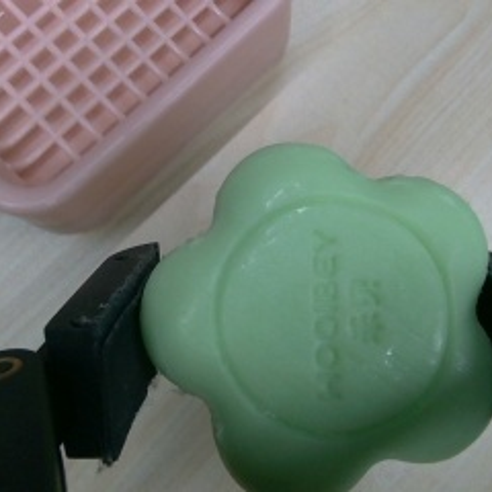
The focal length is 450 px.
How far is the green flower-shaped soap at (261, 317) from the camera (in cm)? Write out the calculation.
Actual size ≈ 5.8 cm
Endpoints: (142, 317), (476, 317)
Apparent size = 476 - 142 = 334 px
Depth = focal length × actual size / apparent size = 450 × 5.8 / 334 = 7.8 cm
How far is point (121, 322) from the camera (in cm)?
7.3
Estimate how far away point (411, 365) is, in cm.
7.2
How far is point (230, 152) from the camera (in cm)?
16.4
